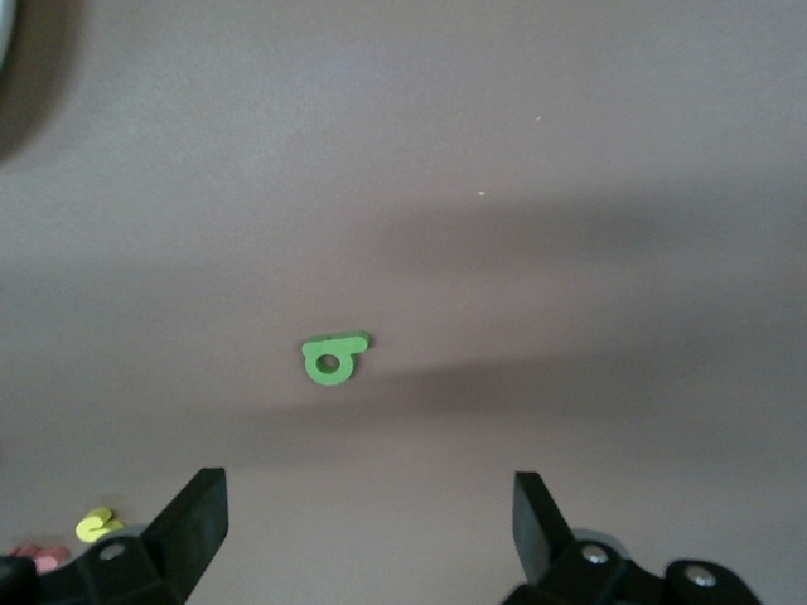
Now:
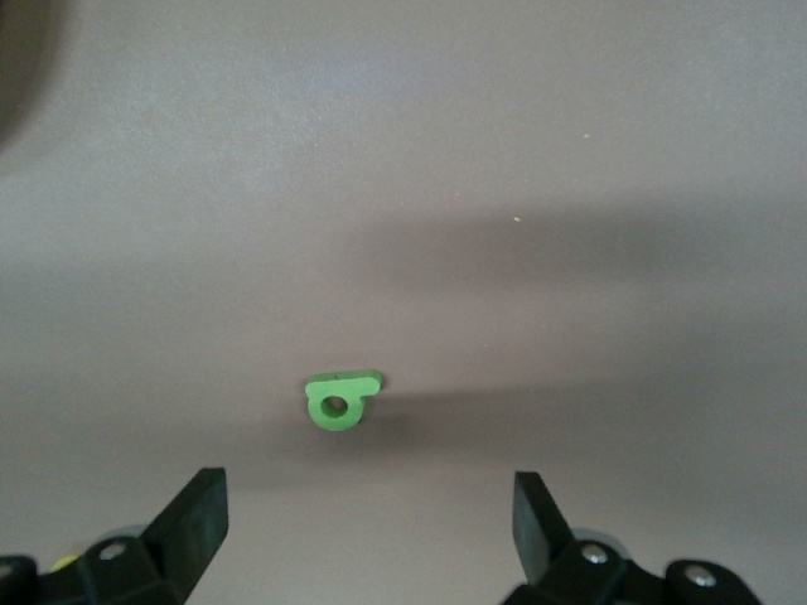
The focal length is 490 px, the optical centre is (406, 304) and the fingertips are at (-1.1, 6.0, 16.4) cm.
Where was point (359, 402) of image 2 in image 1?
[350, 359]
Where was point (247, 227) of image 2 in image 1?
[246, 207]
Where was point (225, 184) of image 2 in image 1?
[225, 170]
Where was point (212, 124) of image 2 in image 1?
[212, 117]
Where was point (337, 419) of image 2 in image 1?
[331, 374]
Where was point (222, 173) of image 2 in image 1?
[222, 160]
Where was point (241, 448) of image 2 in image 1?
[244, 409]
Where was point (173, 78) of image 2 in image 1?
[176, 78]
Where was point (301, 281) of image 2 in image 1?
[296, 254]
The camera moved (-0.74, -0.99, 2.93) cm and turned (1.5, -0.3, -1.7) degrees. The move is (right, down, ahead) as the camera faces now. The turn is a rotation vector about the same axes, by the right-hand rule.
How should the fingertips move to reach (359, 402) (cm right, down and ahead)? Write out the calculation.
In image 1: (350, 359)
Lens distortion: small
Corrected for the turn = (350, 359) rotated by (-1.5, 0.3, 1.7) degrees = (351, 370)
Parallax in y = 370 - 402 = -32 px
Pixels from centre = 370 - 304 = 66 px
Depth = (focal length × move down - pixels from centre × move ahead) / parallax = (490 × (-0.99) - 66 × 2.93) / (-32) = (-485.1 - 193.38) / (-32) = -678.48 / (-32) = 21.2 cm
Right of the camera = (x - centre x) × depth / focal length = (359 - 406) × 21.2 / 490 = -2.0 cm
Down from the camera = (y - centre y) × depth / focal length = (402 - 304) × 21.2 / 490 = 4.2 cm
From the fingertips = (right, down, depth) - fingertips = (-2.0, 4.2, 21.2) - (-1.1, 6.0, 16.4) = (-0.9, -1.8, 4.8) cm
Between the fingers? no
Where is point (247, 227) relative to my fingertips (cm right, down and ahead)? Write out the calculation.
In image 1: (246, 207)
Lens distortion: small
Corrected for the turn = (246, 207) rotated by (-1.5, 0.3, 1.7) degrees = (252, 216)
Parallax in y = 216 - 227 = -11 px
Pixels from centre = 216 - 304 = -88 px
Depth = (focal length × move down - pixels from centre × move ahead) / parallax = (490 × (-0.99) - (-88) × 2.93) / (-11) = (-485.1 - (-257.84)) / (-11) = -227.26 / (-11) = 20.7 cm
Right of the camera = (x - centre x) × depth / focal length = (247 - 406) × 20.7 / 490 = -6.7 cm
Down from the camera = (y - centre y) × depth / focal length = (227 - 304) × 20.7 / 490 = -3.3 cm
From the fingertips = (right, down, depth) - fingertips = (-6.7, -3.3, 20.7) - (-1.1, 6.0, 16.4) = (-5.6, -9.3, 4.3) cm
Between the fingers? no
